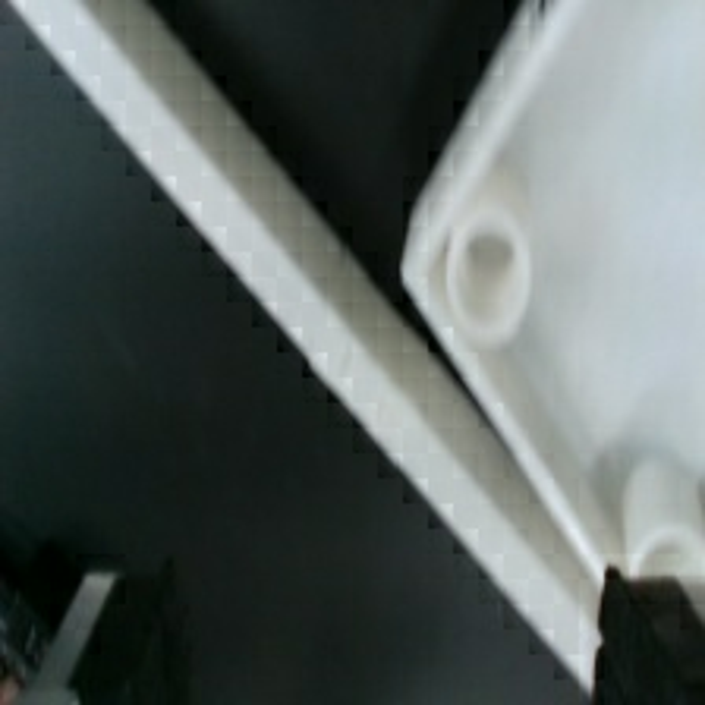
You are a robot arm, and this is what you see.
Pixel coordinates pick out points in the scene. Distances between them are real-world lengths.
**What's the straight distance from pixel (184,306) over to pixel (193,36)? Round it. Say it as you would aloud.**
nine centimetres

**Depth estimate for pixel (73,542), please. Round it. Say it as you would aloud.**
thirty-nine centimetres

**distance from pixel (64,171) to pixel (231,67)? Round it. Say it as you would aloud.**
eleven centimetres

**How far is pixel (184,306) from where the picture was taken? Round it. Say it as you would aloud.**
twenty-eight centimetres

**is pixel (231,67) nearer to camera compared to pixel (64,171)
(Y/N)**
Y

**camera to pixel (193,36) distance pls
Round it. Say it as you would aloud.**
twenty-two centimetres

